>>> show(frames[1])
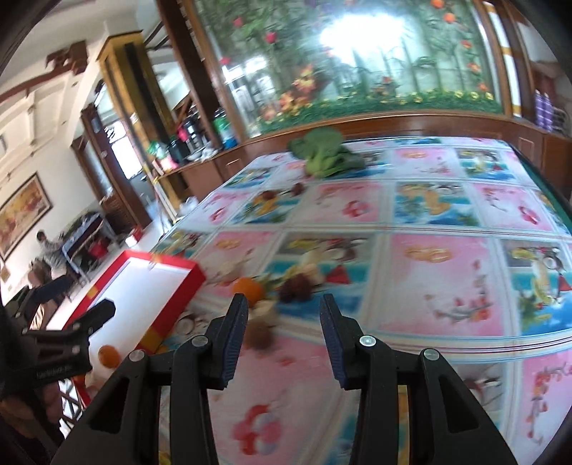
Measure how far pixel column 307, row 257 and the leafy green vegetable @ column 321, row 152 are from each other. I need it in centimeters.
About 23.9 cm, straight-line.
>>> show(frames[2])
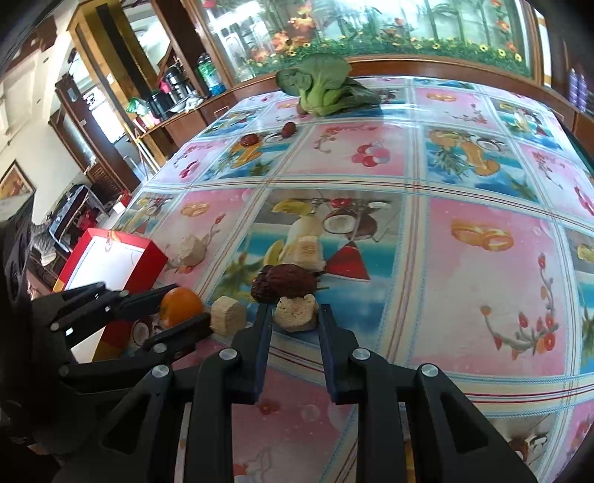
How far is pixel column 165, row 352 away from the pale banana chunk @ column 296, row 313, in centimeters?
I'd say 7.5 cm.
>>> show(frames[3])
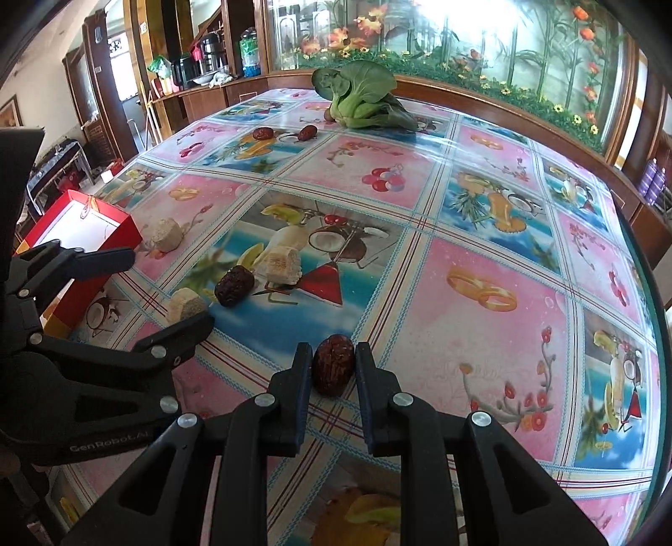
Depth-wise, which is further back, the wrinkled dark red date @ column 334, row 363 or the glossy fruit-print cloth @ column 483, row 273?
Farther: the glossy fruit-print cloth
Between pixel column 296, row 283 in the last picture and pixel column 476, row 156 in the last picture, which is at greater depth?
My answer is pixel column 476, row 156 in the last picture.
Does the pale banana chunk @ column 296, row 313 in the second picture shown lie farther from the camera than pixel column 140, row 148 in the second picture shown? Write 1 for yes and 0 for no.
0
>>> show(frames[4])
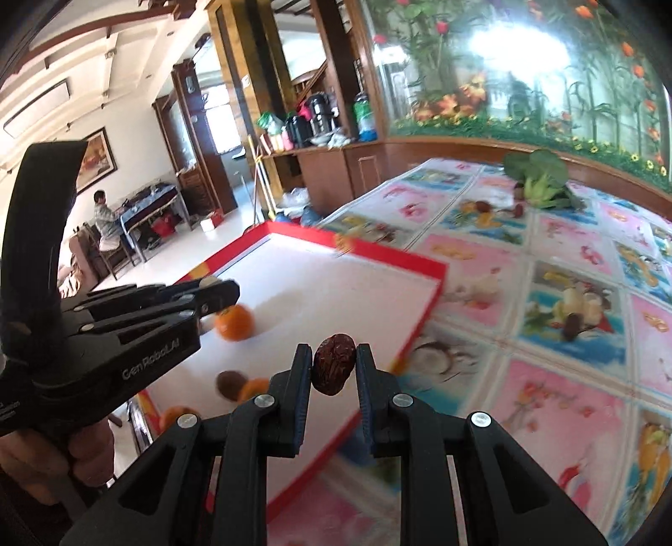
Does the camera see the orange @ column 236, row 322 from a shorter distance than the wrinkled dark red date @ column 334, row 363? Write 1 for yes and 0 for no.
0
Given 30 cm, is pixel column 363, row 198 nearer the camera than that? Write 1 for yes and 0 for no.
0
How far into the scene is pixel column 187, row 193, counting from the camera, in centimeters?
The camera is 351.6 cm from pixel column 187, row 193.
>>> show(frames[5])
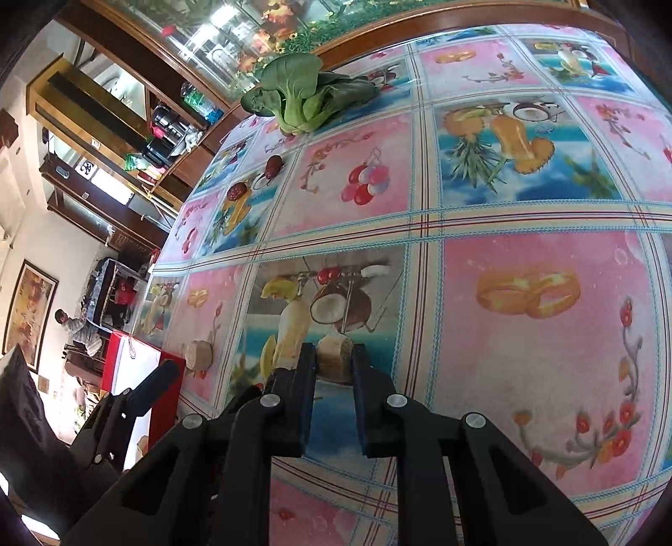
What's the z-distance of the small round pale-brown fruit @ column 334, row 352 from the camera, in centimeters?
Around 11.4 cm.
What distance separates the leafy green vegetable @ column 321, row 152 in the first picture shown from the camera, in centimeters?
Looks like 39.7 cm.
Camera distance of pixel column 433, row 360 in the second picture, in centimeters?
The depth is 9.2 cm.
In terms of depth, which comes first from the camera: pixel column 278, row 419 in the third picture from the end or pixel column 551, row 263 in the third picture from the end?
It looks like pixel column 278, row 419 in the third picture from the end is nearer.
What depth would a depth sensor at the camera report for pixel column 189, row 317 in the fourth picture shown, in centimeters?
Pixel column 189, row 317 in the fourth picture shown sits about 9.5 cm away.
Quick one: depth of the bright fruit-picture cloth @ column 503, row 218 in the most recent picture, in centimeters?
It's about 11.2 cm away.
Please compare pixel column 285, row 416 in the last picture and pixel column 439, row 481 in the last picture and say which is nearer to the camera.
Looks like pixel column 439, row 481 in the last picture.
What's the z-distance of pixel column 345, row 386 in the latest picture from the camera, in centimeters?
Depth: 12.5 cm.
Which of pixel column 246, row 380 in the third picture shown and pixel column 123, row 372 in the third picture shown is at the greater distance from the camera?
Looks like pixel column 246, row 380 in the third picture shown.
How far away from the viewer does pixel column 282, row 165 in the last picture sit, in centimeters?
27.0 cm from the camera.
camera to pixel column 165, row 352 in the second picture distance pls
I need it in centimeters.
Close to 9.7 cm.
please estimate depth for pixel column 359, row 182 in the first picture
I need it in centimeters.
Pixel column 359, row 182 in the first picture sits about 36.5 cm away.
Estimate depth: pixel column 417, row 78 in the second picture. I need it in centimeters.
I'd say 29.7 cm.
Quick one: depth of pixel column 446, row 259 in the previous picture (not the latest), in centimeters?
26.9 cm.
